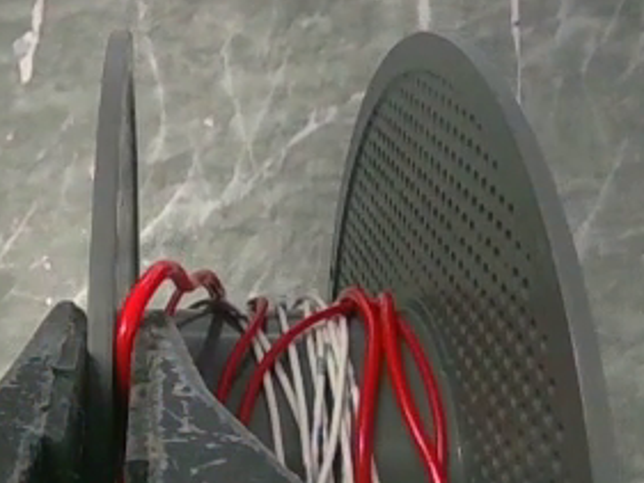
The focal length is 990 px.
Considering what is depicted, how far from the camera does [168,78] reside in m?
0.456

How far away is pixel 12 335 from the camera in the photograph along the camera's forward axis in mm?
426

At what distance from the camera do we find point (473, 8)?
0.457 meters

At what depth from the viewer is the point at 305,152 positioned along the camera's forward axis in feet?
1.450

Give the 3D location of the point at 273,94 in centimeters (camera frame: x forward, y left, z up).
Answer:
(45.1, 2.3, 6.7)

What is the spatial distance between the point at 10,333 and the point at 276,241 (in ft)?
0.409

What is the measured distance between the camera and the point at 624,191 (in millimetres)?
429

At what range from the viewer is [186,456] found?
0.089 metres

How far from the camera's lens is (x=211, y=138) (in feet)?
1.464

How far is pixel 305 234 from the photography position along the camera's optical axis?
1.414 ft

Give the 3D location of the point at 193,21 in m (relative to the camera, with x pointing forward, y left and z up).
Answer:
(0.464, 0.061, 0.104)

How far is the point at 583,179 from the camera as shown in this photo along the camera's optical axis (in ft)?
1.416

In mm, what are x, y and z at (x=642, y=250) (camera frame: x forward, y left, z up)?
(422, -126, -3)
